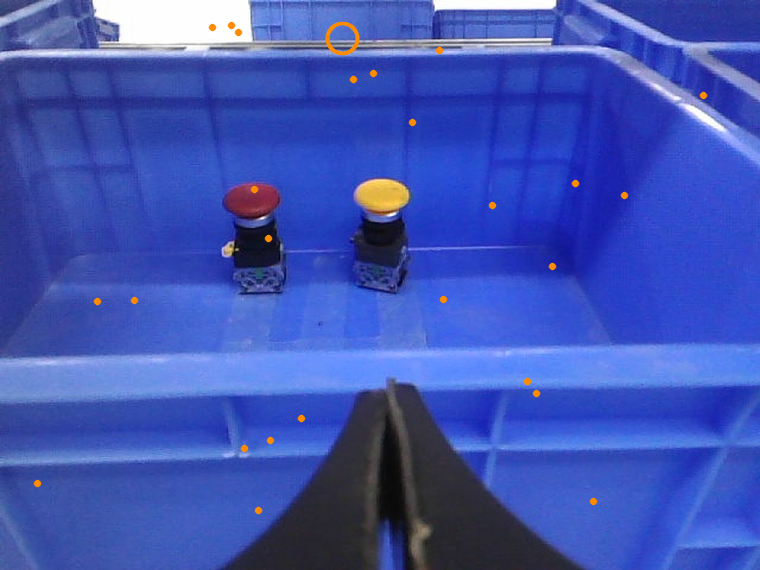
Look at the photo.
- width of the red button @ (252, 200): 3.7 centimeters
